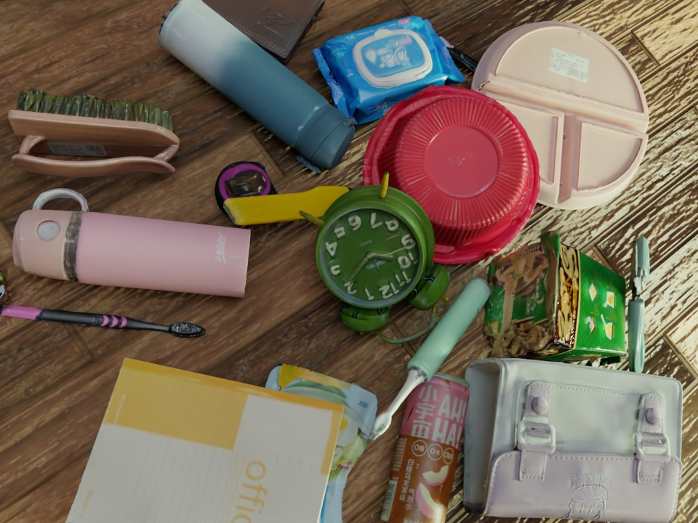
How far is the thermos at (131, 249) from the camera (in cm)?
61.1
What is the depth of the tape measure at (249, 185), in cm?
66.1
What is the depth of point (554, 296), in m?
0.617
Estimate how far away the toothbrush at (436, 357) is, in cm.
62.0
